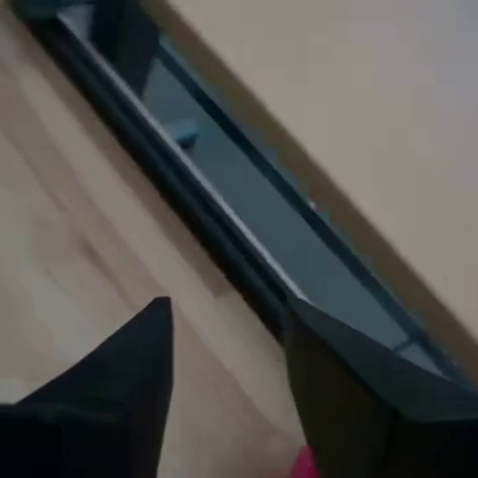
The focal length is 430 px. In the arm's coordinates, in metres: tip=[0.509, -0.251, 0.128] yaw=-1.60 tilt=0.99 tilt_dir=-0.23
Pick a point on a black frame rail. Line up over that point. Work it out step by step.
Black frame rail: at (194, 213)
Going straight down, the gripper lands at: (128, 421)
Offset right in the picture ≈ 0.032 m
Offset up in the picture ≈ 0.129 m
Picture right, in the arm's axes = (cos(yaw), sin(yaw)) = (cos(-1.60), sin(-1.60)) = (-0.029, -1.000)
Picture up, in the arm's axes = (-sin(yaw), cos(yaw)) = (1.000, -0.029)
Move = offset right × picture right + offset up × picture up = 0.032 × (-0.029, -1.000) + 0.129 × (1.000, -0.029) = (0.128, -0.036) m
Goal = tip + move = (0.509, -0.251) + (0.128, -0.036) = (0.637, -0.287) m
Distance to move = √(0.128² + (-0.036)²) = 0.133 m
Lined up to begin with (within 0.02 m)? 0.133 ≥ 0.02, so no
